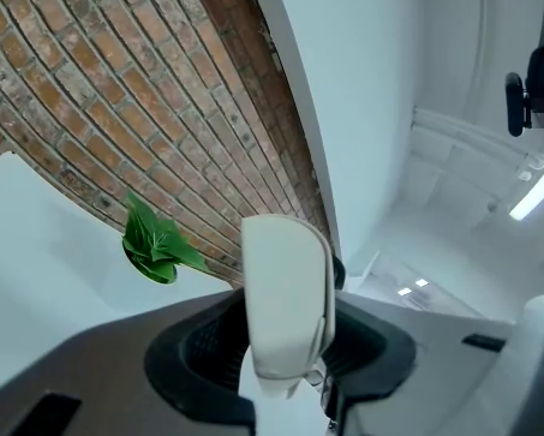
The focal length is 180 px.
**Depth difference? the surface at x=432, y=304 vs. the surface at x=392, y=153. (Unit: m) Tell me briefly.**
2.62 m farther.

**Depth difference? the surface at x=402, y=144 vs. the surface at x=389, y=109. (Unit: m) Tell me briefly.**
0.56 m farther.

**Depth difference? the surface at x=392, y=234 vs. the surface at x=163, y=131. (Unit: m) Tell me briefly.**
2.15 m farther.

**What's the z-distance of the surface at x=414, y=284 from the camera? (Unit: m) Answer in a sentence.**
I'd estimate 4.30 m.

